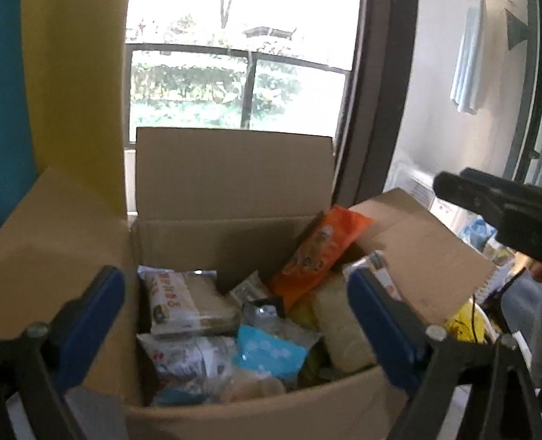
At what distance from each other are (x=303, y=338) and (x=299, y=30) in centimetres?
188.7

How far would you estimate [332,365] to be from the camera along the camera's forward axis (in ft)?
0.930

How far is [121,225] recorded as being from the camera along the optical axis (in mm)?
290

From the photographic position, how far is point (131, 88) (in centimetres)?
139.2

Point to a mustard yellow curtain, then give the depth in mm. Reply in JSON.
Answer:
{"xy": [73, 49], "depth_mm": 165}

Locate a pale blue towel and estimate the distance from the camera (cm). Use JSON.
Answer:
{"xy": [470, 59], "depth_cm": 113.8}

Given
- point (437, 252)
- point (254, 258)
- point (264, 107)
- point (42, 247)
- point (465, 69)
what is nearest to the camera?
point (42, 247)

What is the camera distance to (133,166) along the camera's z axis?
1.028 feet

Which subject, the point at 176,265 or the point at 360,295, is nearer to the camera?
the point at 360,295

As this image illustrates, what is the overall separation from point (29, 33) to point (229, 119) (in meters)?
1.687

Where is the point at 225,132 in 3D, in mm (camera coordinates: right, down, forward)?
(-54, -106, 341)

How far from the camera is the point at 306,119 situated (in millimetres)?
2007

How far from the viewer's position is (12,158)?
0.166m

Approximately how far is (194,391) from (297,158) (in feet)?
0.983

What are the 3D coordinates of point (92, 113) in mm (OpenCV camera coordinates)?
(-157, -93, 213)

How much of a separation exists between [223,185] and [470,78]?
1.570m

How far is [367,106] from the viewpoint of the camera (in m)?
0.381

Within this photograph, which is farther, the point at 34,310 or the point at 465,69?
the point at 465,69

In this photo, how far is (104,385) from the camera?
0.449 feet
